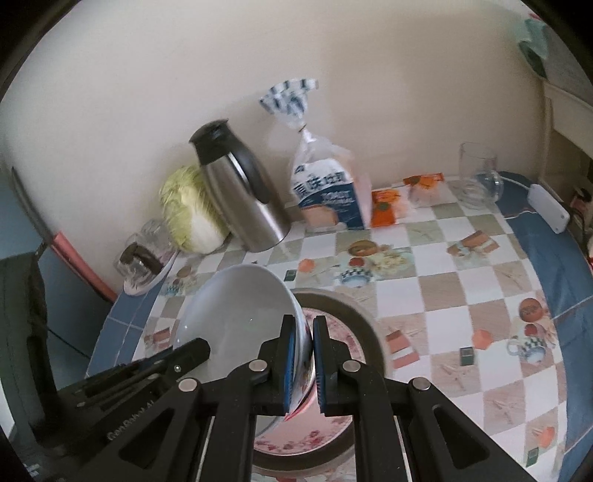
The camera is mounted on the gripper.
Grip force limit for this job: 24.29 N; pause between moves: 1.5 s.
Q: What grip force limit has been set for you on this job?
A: 24.29 N
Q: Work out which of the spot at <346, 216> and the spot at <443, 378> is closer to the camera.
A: spot at <443, 378>
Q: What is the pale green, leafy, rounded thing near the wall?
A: A head of cabbage
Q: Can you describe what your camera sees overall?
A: Your black gripper is holding a white bowl upright above a floral dish on a table with a checked, food-patterned cover. Towards the wall are a leafy vegetable, a steel flask with a black top, a tied bag of bread, small orange packets and a clear glass mug. A white device with a cable sits near the right edge of the table.
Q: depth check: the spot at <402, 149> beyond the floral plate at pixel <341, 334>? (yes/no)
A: Yes
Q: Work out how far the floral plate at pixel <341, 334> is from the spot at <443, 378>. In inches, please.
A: 5.6
